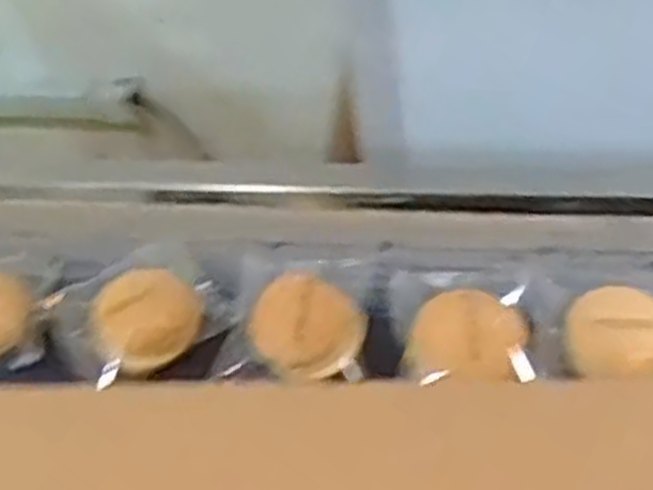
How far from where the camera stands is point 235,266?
0.83m

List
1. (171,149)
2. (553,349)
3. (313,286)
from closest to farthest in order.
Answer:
1. (553,349)
2. (313,286)
3. (171,149)

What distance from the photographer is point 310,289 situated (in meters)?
0.78

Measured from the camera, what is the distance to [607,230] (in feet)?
2.68

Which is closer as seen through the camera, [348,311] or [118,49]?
[348,311]

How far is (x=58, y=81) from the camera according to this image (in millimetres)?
2051

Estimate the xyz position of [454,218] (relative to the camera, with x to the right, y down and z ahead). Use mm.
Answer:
(131, -27, 864)

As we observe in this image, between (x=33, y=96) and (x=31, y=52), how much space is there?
0.10 meters

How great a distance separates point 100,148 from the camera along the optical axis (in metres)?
2.04

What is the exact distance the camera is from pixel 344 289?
2.629 feet

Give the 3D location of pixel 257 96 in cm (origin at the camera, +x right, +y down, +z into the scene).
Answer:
(-16.1, -34.4, 198.4)

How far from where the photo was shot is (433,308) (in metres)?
0.74

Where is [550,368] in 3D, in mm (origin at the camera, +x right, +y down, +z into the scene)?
(187, 103, 701)

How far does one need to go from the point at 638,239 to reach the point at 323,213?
0.32 metres

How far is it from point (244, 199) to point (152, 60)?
1.18 metres

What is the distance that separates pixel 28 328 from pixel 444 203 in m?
0.43

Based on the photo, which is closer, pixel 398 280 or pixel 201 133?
pixel 398 280

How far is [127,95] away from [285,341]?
131.3cm

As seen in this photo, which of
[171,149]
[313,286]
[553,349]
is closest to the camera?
[553,349]

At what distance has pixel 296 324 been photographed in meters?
0.75

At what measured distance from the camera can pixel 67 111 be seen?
6.585ft

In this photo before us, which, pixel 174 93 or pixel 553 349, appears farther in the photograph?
pixel 174 93

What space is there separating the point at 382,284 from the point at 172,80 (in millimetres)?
1346
